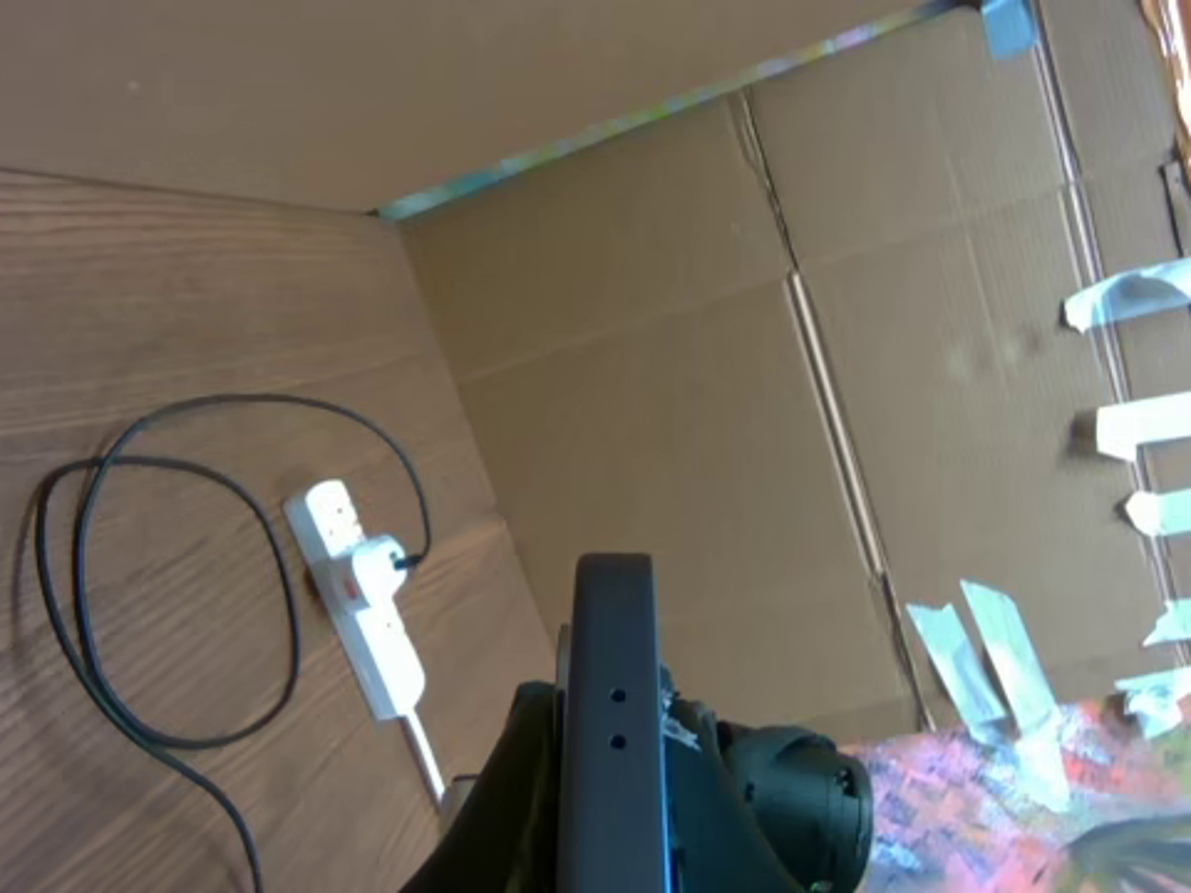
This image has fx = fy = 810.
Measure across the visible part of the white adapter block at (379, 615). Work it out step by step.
Physical span ≈ 21.0 cm
Opposite edges: (321, 482), (418, 702)
Span in pixels = sqrt((418 - 321)^2 + (702 - 482)^2) = 240 px
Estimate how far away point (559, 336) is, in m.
0.983
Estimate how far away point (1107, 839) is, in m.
0.998
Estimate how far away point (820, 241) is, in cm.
90.9
